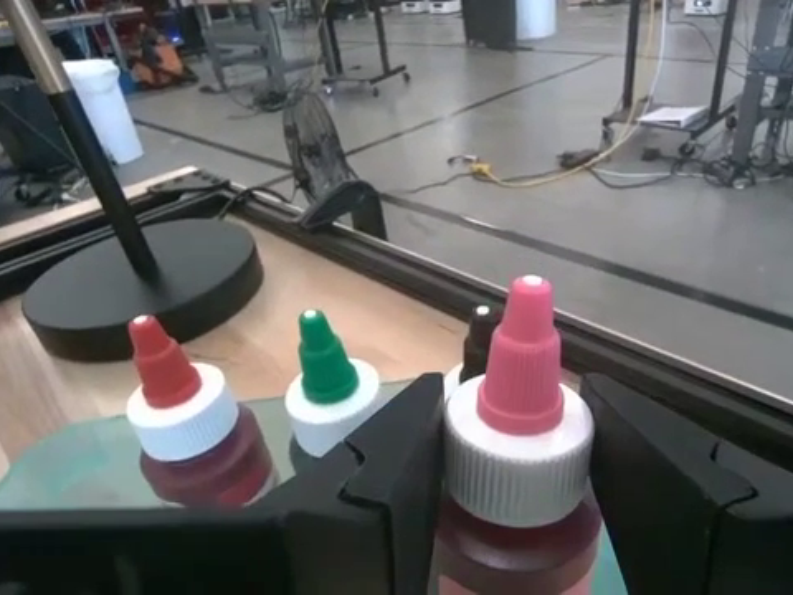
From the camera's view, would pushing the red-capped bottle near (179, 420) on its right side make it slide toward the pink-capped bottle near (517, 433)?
no
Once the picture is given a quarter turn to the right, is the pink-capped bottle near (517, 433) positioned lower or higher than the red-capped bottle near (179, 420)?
lower
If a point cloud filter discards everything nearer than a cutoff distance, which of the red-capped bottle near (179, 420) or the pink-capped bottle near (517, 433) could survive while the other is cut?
the red-capped bottle
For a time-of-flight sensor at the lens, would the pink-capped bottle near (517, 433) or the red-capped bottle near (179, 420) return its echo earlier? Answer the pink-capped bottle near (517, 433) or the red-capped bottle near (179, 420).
the pink-capped bottle
